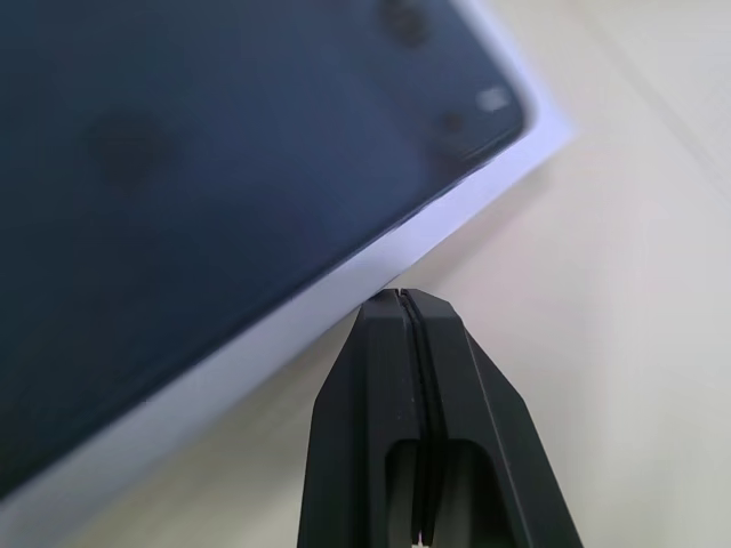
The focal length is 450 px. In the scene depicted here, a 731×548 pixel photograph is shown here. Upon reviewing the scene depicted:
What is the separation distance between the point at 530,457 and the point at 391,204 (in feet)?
0.191

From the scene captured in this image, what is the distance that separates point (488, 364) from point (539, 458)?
16mm

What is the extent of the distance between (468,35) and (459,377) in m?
0.098

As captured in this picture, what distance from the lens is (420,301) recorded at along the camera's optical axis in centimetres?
8.1

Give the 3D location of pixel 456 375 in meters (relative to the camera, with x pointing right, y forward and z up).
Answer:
(0.014, 0.066, -0.015)

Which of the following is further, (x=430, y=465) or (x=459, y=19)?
(x=459, y=19)

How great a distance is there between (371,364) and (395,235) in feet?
0.124

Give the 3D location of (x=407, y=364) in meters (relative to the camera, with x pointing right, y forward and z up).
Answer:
(0.007, 0.068, -0.014)

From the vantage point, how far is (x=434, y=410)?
63 millimetres

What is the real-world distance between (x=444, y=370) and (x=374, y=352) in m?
0.011

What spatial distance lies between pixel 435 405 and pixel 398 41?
85 mm

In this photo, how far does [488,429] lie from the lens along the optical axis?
60mm

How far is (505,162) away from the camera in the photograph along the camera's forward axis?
0.119m

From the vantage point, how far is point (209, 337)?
0.079m

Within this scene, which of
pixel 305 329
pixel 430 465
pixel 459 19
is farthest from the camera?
pixel 459 19

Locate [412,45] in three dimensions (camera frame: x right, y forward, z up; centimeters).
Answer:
(1.3, 10.8, 5.5)

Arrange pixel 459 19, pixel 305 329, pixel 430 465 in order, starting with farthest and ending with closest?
pixel 459 19 > pixel 305 329 > pixel 430 465

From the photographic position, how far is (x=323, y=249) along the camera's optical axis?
9.0 centimetres

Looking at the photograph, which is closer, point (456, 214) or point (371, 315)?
point (371, 315)

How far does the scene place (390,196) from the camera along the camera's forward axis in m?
0.099

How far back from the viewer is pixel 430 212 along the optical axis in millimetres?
103

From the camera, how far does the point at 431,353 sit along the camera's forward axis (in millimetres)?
69

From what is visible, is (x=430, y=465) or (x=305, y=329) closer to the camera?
(x=430, y=465)
